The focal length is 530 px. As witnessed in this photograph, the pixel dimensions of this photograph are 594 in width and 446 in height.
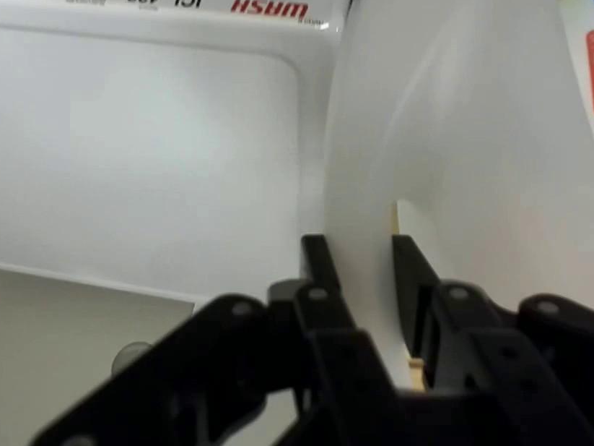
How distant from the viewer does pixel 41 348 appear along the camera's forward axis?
1017 mm

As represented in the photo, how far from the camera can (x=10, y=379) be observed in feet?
3.233

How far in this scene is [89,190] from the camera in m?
0.688

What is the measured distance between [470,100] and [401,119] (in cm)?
3.3

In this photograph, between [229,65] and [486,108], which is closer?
[486,108]

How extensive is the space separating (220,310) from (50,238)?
0.830 metres

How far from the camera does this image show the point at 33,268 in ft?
3.247

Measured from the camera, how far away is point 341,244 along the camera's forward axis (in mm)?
163

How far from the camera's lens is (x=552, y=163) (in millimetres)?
194

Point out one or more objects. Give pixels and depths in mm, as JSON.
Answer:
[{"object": "bottle", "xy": [470, 138], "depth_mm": 189}]

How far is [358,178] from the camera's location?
0.167 meters

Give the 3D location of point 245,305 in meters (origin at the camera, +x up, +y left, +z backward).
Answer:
(-0.019, 0.012, -0.120)

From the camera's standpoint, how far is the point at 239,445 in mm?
978

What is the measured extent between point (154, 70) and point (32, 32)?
0.112m

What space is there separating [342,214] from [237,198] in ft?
1.584

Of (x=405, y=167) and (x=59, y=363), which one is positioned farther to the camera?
(x=59, y=363)

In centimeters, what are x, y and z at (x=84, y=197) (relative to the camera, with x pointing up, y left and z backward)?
(3.5, 29.2, -70.6)

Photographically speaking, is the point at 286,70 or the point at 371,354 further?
the point at 286,70
